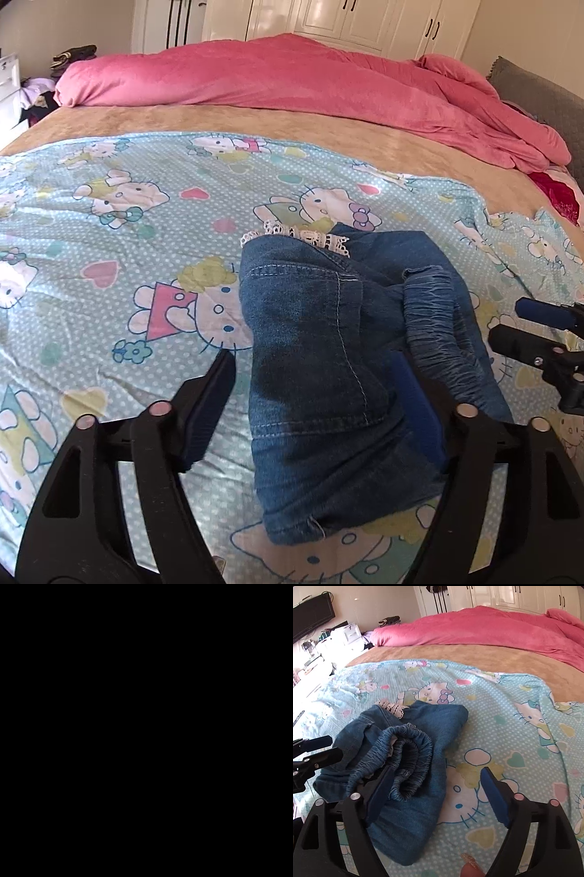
> Estimate the distance between the camera and the pants seen at 348,359.
132 millimetres
> Which one is less deep in the scene, point 250,292 or point 456,162?
point 250,292
> i need the depth for point 98,184
258 millimetres
> How far away from the viewer does point 212,351 sit?
178 millimetres
> Does point 361,433 fall at a range of less than 50 millimetres from the camera?
nope
> Let me know the depth of point 172,248.
222 millimetres
> Between point 456,162 and the pants seen at 348,359, what's the distance?
645 millimetres
> What's the length of the vector from point 212,351 to point 549,281?
476 millimetres
